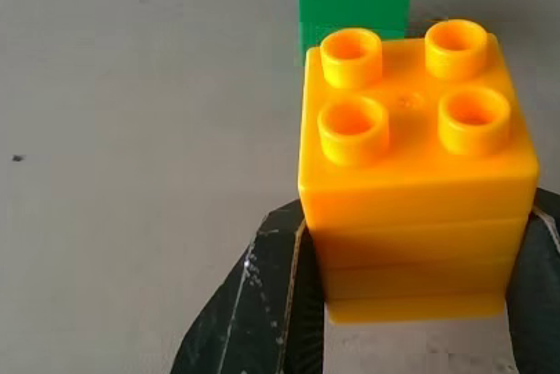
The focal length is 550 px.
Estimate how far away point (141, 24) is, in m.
0.190
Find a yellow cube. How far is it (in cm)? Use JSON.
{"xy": [415, 170], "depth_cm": 7.4}
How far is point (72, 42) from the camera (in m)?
0.182
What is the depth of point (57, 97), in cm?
16.3
